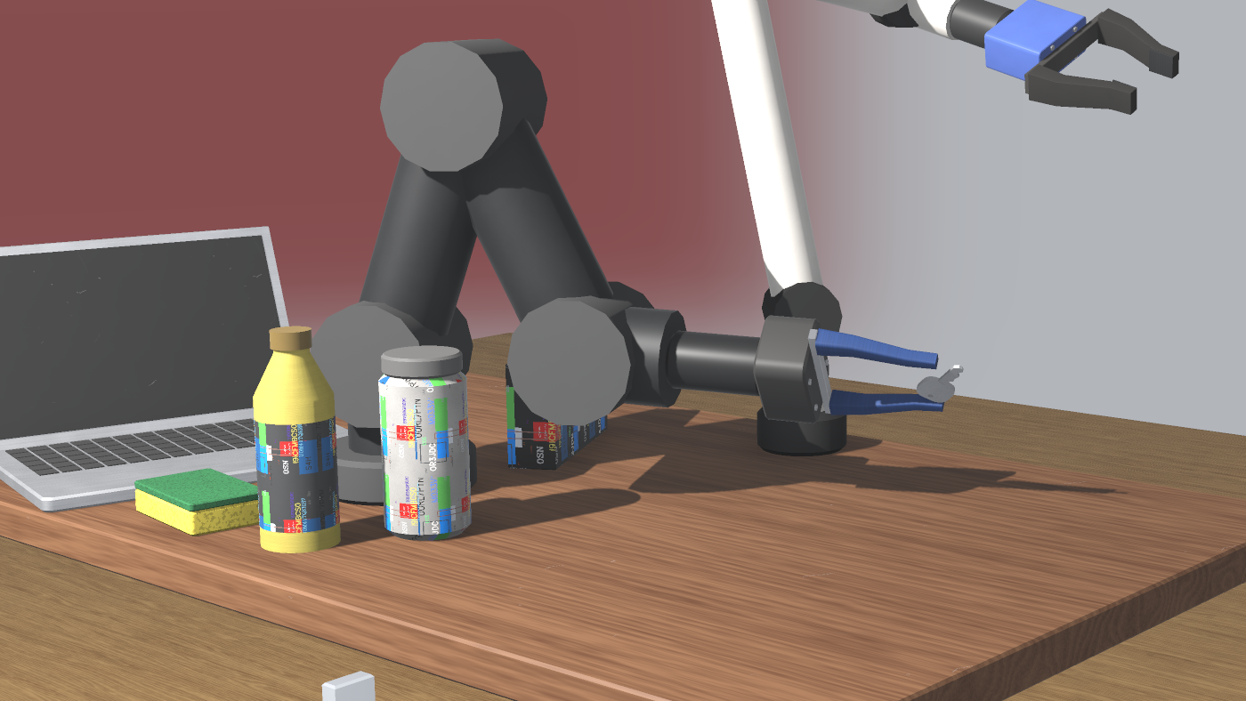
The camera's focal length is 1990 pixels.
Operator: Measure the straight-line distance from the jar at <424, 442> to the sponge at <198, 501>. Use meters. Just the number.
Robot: 0.2
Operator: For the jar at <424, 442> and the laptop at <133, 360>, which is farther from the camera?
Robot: laptop
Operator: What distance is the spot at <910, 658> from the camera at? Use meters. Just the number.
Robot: 1.2
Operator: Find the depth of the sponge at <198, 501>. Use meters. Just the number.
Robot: 1.5
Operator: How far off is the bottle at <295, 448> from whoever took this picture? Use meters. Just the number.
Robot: 1.4
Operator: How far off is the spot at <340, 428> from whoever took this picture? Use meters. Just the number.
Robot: 1.8
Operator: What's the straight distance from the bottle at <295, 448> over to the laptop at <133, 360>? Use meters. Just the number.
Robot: 0.5
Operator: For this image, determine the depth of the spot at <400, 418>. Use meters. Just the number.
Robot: 1.4
